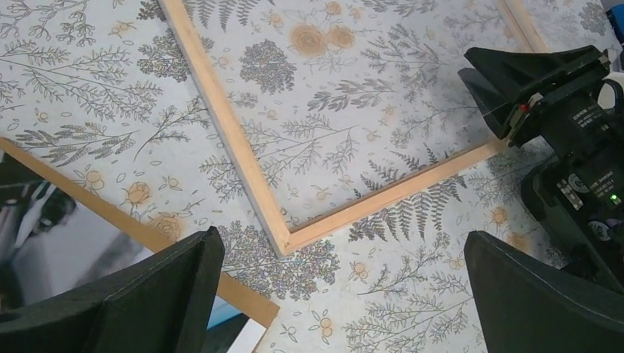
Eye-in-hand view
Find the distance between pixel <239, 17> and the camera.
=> ~0.463 metres
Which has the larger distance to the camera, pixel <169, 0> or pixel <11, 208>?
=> pixel <169, 0>
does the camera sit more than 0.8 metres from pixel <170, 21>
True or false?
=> false
